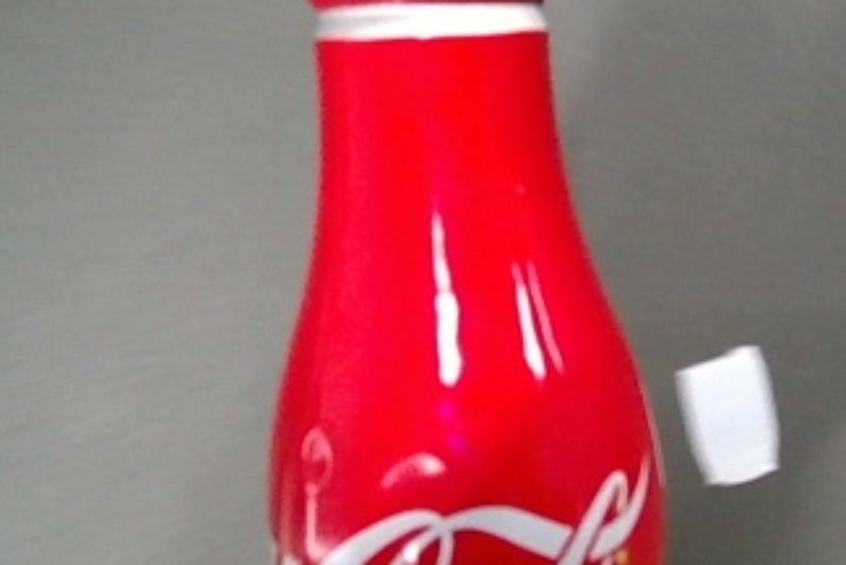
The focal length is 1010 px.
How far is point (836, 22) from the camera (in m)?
0.200
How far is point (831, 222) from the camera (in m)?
0.209
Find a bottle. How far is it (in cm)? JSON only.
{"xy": [462, 464], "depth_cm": 10.3}
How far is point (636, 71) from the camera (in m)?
0.201
